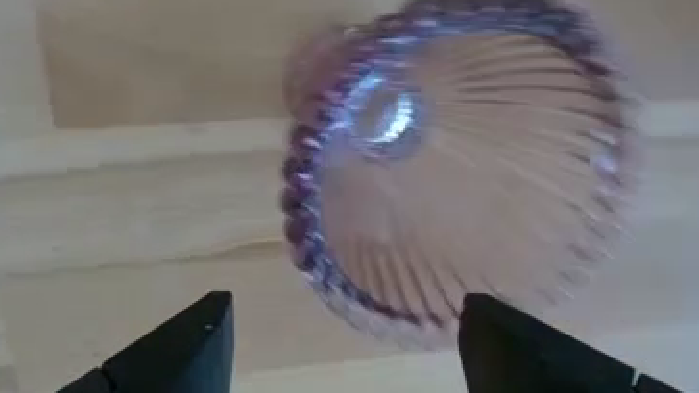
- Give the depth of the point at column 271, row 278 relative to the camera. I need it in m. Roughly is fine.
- About 0.21m from the camera.
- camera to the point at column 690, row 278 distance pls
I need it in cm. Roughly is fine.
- It's about 26cm away.
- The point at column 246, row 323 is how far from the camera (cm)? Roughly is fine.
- Depth: 22cm.
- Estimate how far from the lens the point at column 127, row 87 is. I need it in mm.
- 178mm or so.
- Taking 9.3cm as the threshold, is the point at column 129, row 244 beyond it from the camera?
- Yep
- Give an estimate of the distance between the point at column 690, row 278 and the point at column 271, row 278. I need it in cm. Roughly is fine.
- Around 17cm, point to point.
